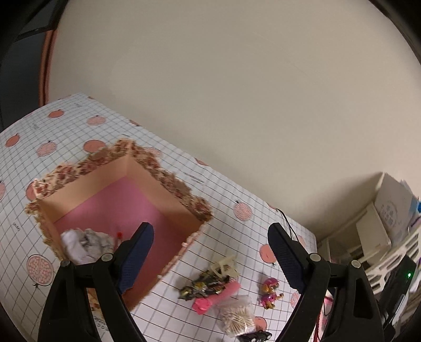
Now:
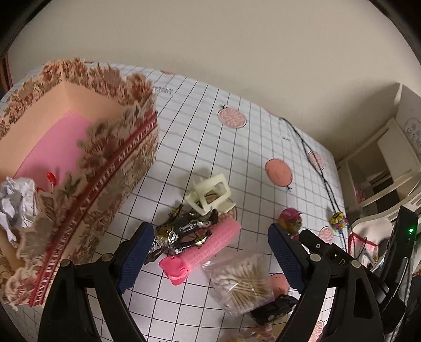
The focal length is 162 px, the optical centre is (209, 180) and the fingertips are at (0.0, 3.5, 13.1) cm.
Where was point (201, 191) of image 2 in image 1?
[222, 263]
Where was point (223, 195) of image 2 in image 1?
[232, 267]
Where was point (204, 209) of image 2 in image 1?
[221, 274]
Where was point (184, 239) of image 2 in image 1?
[209, 289]
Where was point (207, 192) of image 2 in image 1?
[224, 264]
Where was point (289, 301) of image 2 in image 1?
[266, 333]
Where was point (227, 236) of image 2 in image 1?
[233, 291]
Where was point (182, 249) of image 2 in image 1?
[208, 294]
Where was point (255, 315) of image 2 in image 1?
[243, 337]
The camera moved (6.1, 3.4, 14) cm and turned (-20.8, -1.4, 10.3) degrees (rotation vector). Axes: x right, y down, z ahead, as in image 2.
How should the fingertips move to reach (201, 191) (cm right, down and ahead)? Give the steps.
Match in image 1: (222, 263)
Lens distortion: too large to triangulate
Depth by eye ≈ 19.2 cm
Right of the camera = (x − centre x) × depth / focal length = (201 − 209) × 19.2 / 162 = -0.9 cm
Down from the camera = (y − centre y) × depth / focal length = (191 − 180) × 19.2 / 162 = 1.3 cm
Offset = (right, down, depth) − fingertips = (-0.9, 1.3, 19.2) − (0.0, 3.5, 13.1) = (-0.9, -2.2, 6.1) cm
If I closed now, would that point be between the fingertips? no
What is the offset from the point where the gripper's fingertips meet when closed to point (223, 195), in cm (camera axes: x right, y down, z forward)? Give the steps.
Match in image 1: (232, 267)
Lens distortion: too large to triangulate
Depth by eye ≈ 20.3 cm
Right of the camera = (x − centre x) × depth / focal length = (223 − 209) × 20.3 / 162 = 1.8 cm
Down from the camera = (y − centre y) × depth / focal length = (195 − 180) × 20.3 / 162 = 1.9 cm
Offset = (right, down, depth) − fingertips = (1.8, 1.9, 20.3) − (0.0, 3.5, 13.1) = (1.8, -1.6, 7.2) cm
If I closed now, would that point be between the fingertips? no
